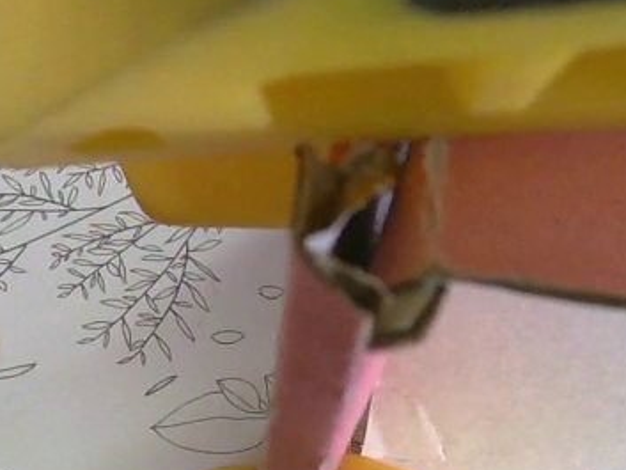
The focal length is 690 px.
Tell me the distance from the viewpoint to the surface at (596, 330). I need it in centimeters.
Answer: Maybe 17.6 cm.
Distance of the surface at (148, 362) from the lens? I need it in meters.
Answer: Maybe 0.156 m.
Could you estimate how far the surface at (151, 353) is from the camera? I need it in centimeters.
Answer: Roughly 15.7 cm from the viewpoint.
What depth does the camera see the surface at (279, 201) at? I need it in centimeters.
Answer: Roughly 7.8 cm from the viewpoint.
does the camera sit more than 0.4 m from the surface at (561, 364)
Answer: no
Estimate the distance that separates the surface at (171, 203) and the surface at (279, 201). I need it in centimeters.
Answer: Around 1.3 cm.
